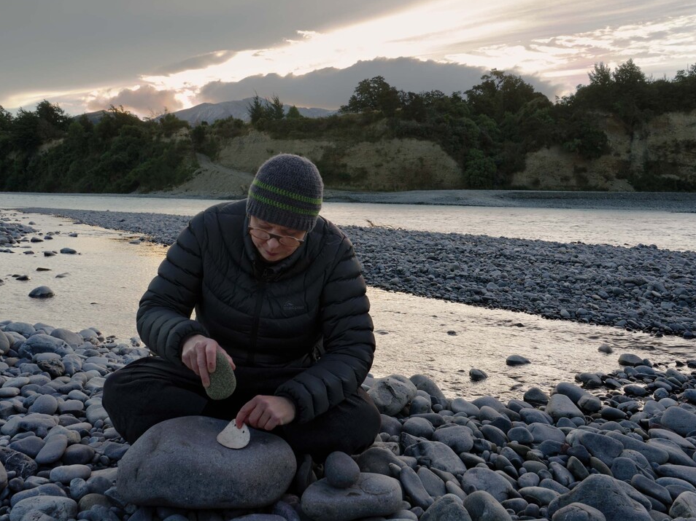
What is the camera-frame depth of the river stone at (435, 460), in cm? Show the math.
Opposite edges: (411, 445), (464, 472)
Physical span parallel to the image plane: about 29.4 cm
Apparent span = sqrt((464 - 411)^2 + (472 - 445)^2) = 59 px
Focal length: about 590 px
Distance = focal length * physical span / apparent span = 590 * 29.4 / 59 = 294.0 cm
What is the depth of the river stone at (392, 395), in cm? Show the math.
Opposite edges: (367, 392), (416, 392)
Physical span parallel to the image plane: about 29.0 cm
Apparent span = 416 - 367 = 49 px
Distance = focal length * physical span / apparent span = 590 * 29.0 / 49 = 349.2 cm
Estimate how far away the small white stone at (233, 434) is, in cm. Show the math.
Opposite edges: (246, 425), (225, 447)
Physical span parallel to the image plane: about 12.5 cm
Apparent span = sqrt((246 - 225)^2 + (447 - 425)^2) = 30 px
Distance = focal length * physical span / apparent span = 590 * 12.5 / 30 = 245.8 cm
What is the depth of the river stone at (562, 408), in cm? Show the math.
Opposite edges: (544, 410), (581, 411)
Physical span parallel to the image plane: about 22.1 cm
Apparent span = sqrt((581 - 544)^2 + (411 - 410)^2) = 37 px
Distance = focal length * physical span / apparent span = 590 * 22.1 / 37 = 352.4 cm
